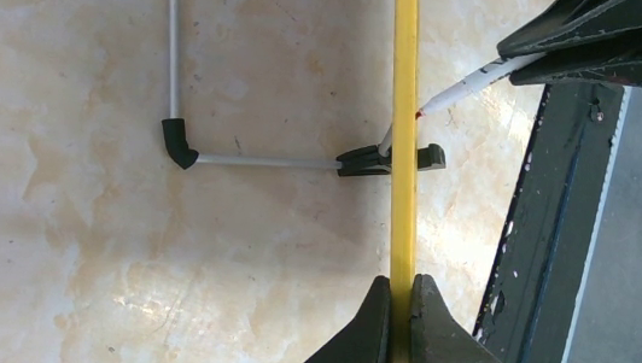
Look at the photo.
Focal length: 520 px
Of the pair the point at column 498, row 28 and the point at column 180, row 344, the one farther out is the point at column 498, row 28.
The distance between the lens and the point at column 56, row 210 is 10 inches.
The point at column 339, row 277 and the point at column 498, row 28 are 10 inches apart.
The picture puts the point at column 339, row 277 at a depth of 13 inches.
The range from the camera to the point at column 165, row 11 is 11 inches.
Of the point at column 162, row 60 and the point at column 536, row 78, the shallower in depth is the point at column 536, row 78.
